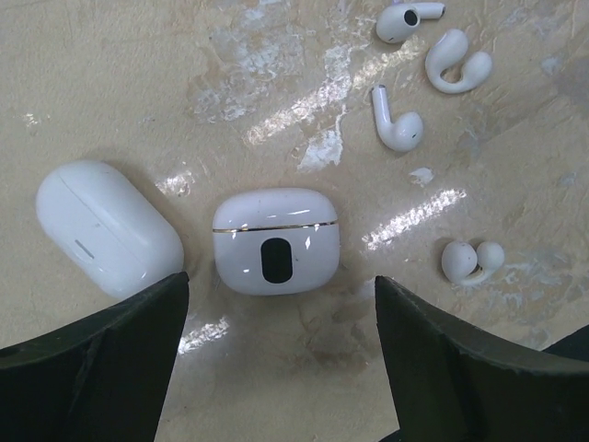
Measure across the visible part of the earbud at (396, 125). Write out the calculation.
Actual size ≈ 2.5 cm
Endpoints: (374, 107), (418, 143)
Size in pixels = √((418 − 374)² + (143 − 107)²) = 57 px
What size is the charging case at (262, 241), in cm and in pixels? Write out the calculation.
Actual size ≈ 5.2 cm
Endpoints: (213, 245), (338, 237)
Size in pixels = √((338 − 213)² + (245 − 237)²) = 125 px
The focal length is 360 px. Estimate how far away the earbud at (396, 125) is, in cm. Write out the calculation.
Distance = focal length × actual size / size in pixels = 360 × 2.5 / 57 = 15.8 cm
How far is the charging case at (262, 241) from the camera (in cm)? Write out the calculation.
Distance = focal length × actual size / size in pixels = 360 × 5.2 / 125 = 15.0 cm
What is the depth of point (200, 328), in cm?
17.2
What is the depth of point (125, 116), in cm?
16.0
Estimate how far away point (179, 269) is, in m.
0.157
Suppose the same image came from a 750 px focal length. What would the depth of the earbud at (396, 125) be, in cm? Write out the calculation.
Distance = focal length × actual size / size in pixels = 750 × 2.5 / 57 = 32.9 cm
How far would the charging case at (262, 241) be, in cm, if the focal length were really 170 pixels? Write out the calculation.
Distance = focal length × actual size / size in pixels = 170 × 5.2 / 125 = 7.1 cm
